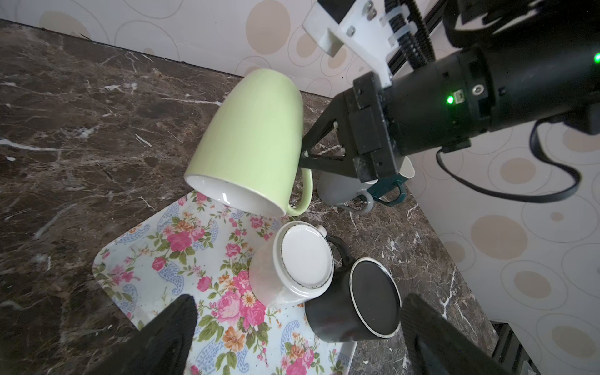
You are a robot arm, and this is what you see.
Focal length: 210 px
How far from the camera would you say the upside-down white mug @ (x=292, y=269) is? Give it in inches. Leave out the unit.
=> 8.7
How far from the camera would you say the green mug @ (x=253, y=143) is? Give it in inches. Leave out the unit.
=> 6.1
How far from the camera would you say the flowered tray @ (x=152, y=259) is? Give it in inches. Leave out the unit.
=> 9.3
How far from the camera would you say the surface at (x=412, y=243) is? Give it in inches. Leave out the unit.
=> 19.5
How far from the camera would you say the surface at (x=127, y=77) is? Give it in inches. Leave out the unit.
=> 13.4
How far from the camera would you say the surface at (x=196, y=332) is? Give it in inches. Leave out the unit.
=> 8.7
